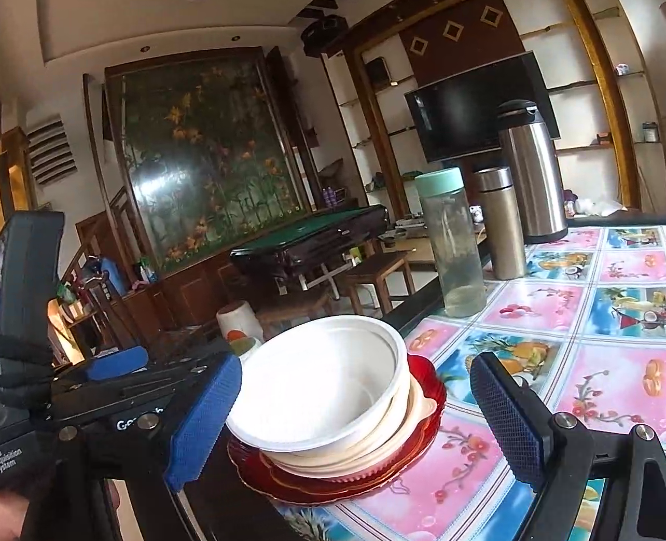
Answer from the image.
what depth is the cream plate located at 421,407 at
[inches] I'd estimate 9.0 in.
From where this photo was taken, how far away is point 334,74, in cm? That's 296.2 cm.
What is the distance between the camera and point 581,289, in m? Depth: 0.361 m.
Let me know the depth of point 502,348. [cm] Approximately 33.0 cm.
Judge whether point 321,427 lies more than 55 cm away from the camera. nope
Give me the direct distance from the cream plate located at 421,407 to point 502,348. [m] Straight line: 0.166 m.
